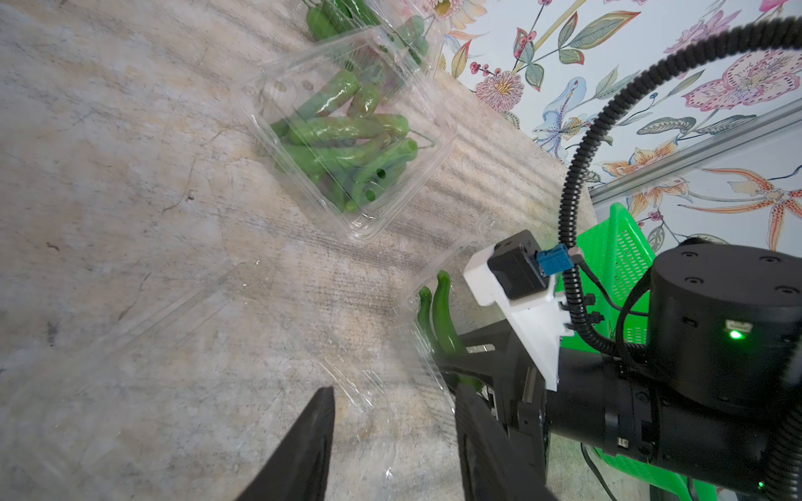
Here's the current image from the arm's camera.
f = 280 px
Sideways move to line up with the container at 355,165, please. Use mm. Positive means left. 35
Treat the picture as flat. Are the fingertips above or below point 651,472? above
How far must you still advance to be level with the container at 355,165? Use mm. 177
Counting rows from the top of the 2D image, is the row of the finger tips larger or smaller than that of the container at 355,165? larger
